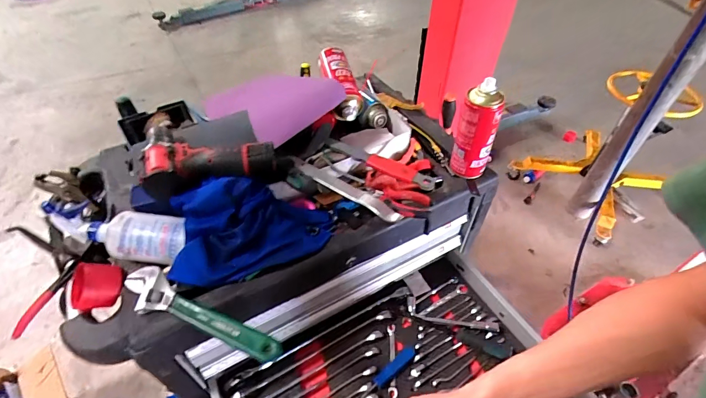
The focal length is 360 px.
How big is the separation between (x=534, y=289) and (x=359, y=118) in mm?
1494

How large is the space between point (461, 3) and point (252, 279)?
4.998 feet

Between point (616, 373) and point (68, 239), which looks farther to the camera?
point (68, 239)

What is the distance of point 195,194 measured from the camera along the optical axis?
53.8 cm

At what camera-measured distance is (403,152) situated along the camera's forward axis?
0.76 metres

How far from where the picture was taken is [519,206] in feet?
7.11

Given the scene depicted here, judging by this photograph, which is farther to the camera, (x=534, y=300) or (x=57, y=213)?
(x=534, y=300)

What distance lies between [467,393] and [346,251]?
0.891 feet

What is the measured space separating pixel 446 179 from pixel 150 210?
1.735 ft

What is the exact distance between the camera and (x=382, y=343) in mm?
757

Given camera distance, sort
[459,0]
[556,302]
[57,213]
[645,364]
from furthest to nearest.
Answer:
[556,302]
[459,0]
[57,213]
[645,364]

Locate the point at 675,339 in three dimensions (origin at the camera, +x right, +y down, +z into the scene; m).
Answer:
(0.326, 0.142, 0.366)

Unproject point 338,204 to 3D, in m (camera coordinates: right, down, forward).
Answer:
(-0.025, 0.009, 0.648)

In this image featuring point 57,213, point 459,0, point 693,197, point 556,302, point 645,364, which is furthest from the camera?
point 556,302

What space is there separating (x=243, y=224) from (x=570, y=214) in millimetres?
2068

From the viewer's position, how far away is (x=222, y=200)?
550mm

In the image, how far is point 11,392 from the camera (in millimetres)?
1097

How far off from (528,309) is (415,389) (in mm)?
1276

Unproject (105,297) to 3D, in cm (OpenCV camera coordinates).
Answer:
(-36.2, 14.4, 53.0)

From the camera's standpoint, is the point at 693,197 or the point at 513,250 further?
the point at 513,250

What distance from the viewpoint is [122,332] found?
489 mm

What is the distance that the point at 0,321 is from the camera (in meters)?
1.63

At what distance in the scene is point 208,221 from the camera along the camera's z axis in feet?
1.74
